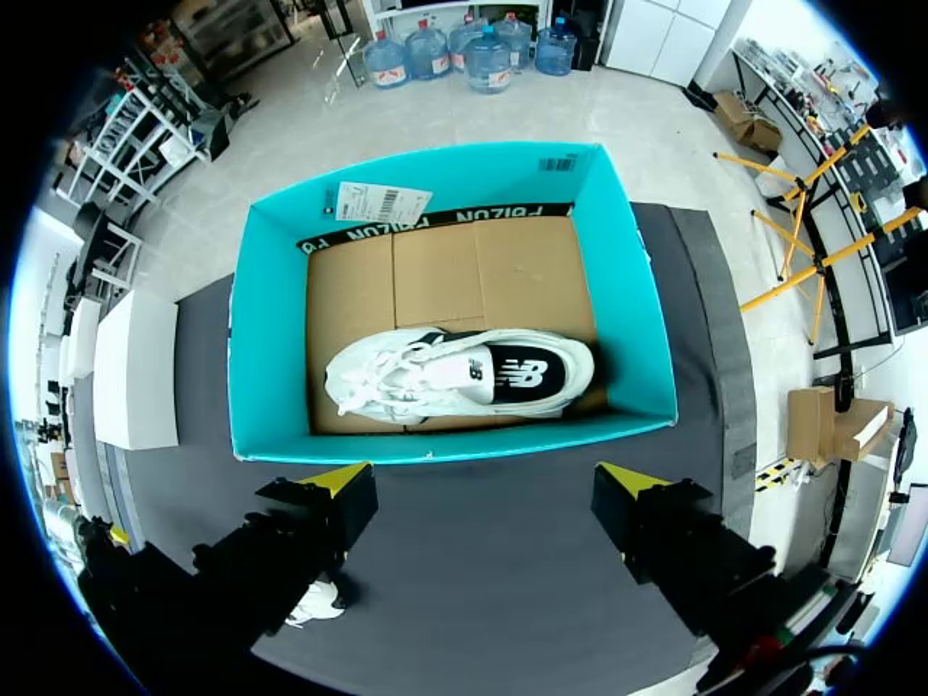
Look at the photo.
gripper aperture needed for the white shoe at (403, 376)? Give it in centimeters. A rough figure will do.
8 cm
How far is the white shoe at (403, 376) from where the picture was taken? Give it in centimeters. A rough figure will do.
29 cm
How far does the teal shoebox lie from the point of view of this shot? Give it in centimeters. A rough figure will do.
30 cm
